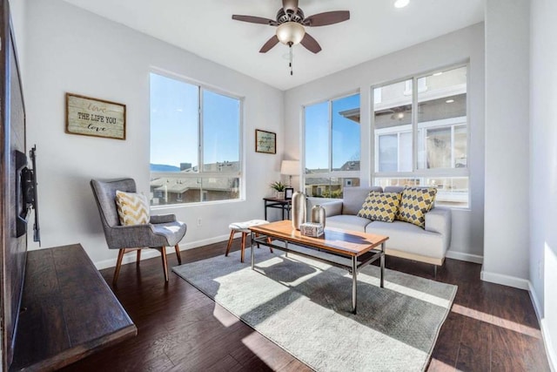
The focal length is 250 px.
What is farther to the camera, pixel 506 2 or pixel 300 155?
pixel 300 155

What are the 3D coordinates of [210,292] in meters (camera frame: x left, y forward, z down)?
(0.61, 2.21, 0.94)

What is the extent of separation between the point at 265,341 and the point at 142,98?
3.07 metres

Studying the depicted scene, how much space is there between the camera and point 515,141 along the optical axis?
2295 millimetres

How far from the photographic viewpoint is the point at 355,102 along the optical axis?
13.8 ft

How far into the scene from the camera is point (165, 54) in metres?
3.30

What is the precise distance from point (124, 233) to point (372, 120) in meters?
3.62

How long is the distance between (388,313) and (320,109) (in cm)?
374

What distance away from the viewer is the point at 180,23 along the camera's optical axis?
288 cm

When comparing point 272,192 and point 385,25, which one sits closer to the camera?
point 385,25

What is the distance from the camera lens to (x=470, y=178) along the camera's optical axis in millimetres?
3051

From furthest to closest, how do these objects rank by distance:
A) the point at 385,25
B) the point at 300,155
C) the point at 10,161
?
the point at 300,155, the point at 385,25, the point at 10,161

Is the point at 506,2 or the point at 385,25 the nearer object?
the point at 506,2

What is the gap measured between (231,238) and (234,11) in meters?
2.59

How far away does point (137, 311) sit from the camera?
1915 millimetres

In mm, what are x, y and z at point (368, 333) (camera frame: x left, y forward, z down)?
(-595, 1638, 972)

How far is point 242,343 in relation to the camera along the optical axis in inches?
61.6

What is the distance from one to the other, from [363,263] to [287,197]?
2724 millimetres

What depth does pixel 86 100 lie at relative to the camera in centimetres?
267

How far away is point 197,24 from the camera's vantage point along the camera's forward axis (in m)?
2.91

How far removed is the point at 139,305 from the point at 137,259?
1.07 metres

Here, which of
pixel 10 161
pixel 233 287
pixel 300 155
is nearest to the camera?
pixel 10 161

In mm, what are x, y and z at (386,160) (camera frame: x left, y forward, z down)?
(-1674, 3828, -390)
